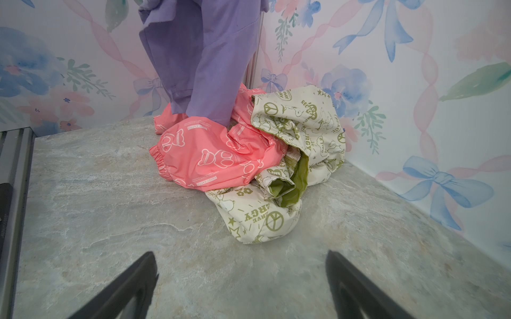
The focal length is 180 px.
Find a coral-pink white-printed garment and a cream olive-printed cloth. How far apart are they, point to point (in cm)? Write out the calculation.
Coral-pink white-printed garment: at (208, 157), depth ≈ 32.5 cm
Cream olive-printed cloth: at (259, 208), depth ≈ 29.2 cm
Offset across the image ≈ 11.9 cm
Depth offset = 32.5 - 29.2 = 3.3 cm
Straight-line distance = √(offset across the image² + depth offset²) = √(11.9² + 3.3²) = 12.3 cm
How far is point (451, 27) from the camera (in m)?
0.34
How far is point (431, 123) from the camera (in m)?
0.40
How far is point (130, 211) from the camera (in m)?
0.34
